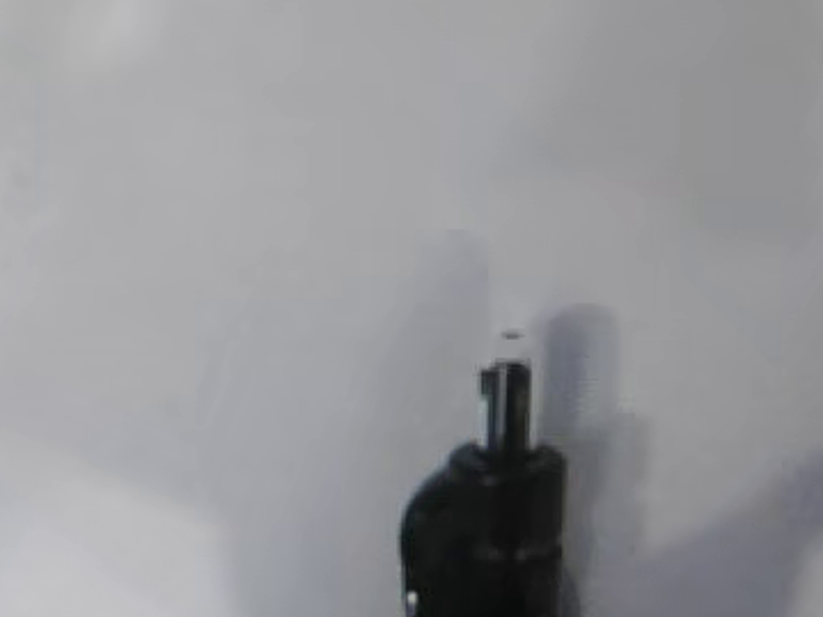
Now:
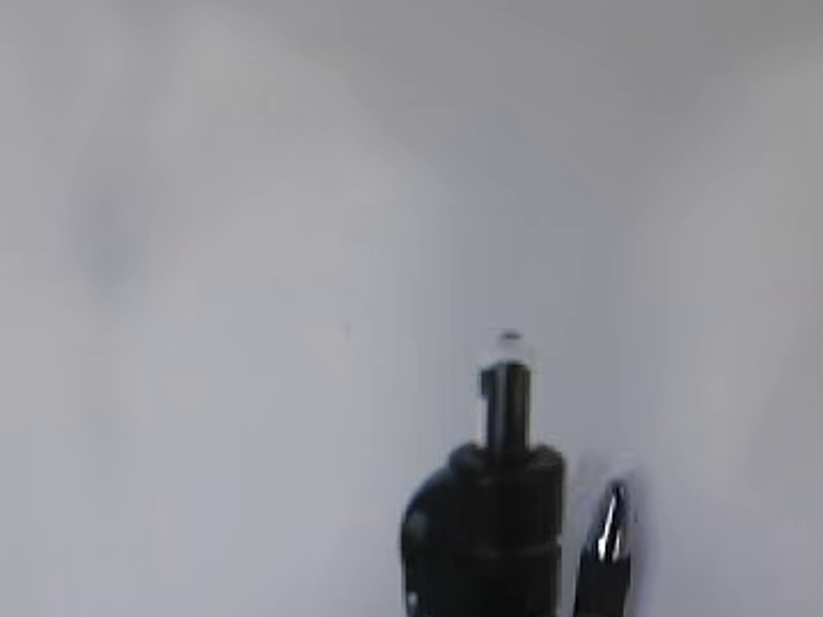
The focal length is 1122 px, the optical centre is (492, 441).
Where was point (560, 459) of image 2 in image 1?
moved
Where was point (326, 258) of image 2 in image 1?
out of view
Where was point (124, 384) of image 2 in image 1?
out of view
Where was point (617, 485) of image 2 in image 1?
out of view
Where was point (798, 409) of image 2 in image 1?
out of view
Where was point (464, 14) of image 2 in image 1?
out of view
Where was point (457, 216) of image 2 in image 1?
out of view
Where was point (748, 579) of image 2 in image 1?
out of view
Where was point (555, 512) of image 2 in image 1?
moved
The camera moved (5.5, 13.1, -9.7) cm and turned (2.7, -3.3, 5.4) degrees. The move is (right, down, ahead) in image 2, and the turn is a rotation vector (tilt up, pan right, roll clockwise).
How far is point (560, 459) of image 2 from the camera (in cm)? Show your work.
Same point in image 1: it moved, so can't triangulate
Estimated depth ~ 11.2 cm
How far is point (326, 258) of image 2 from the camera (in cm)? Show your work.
Same point in image 1: out of view, so can't triangulate
Estimated depth ~ 23.9 cm
